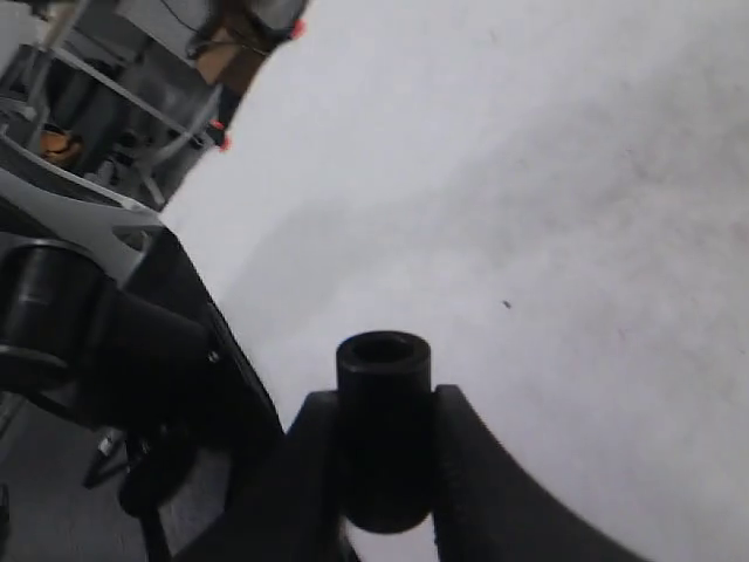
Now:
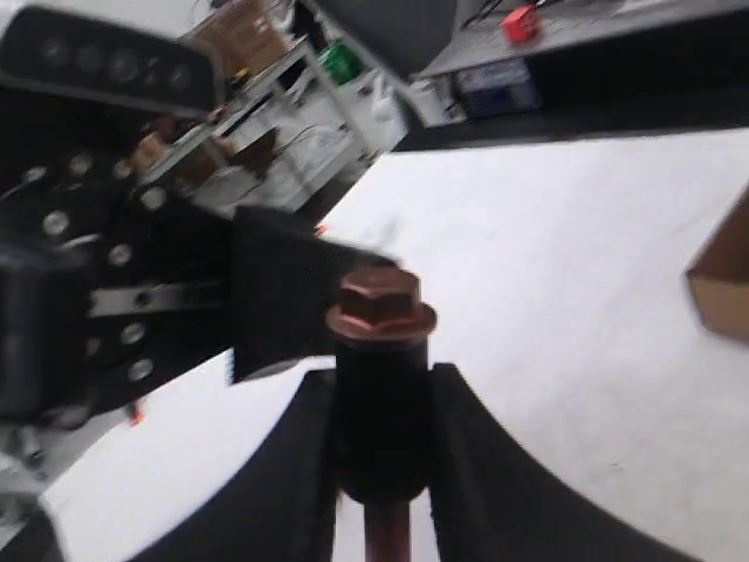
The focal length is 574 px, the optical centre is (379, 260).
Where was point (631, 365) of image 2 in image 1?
[678, 49]
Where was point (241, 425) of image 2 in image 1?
[257, 181]
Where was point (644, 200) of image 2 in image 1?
out of view
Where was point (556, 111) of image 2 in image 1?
out of view
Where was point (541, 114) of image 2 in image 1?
out of view
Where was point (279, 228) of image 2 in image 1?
moved
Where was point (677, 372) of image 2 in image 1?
[733, 47]
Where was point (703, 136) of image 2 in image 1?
out of view
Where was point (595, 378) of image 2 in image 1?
[632, 71]
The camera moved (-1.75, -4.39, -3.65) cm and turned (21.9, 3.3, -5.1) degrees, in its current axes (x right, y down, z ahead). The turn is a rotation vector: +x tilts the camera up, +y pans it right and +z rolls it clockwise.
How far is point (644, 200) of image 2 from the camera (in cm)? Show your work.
Match in image 1: out of view, so can't triangulate
Depth ≈ 50.9 cm
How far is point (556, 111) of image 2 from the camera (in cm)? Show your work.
Match in image 1: out of view, so can't triangulate
Depth ≈ 74.3 cm
